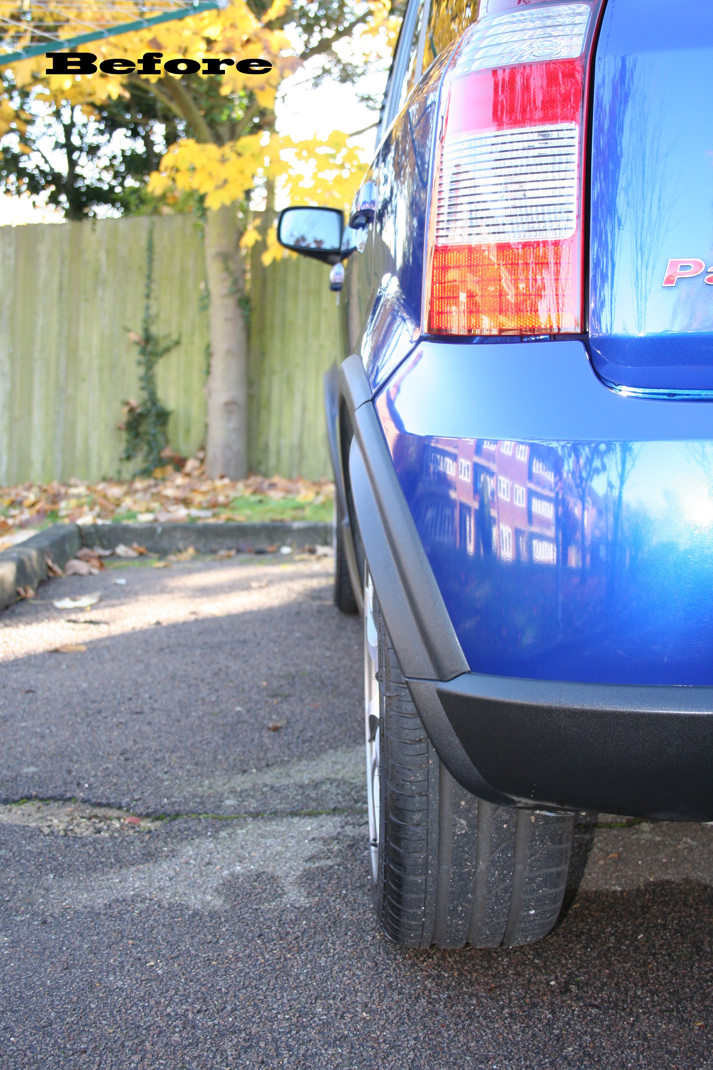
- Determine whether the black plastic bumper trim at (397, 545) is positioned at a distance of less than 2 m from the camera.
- Yes.
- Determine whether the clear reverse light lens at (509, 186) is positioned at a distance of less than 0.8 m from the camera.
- No.
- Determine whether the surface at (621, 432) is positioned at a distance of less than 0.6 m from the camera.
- No.
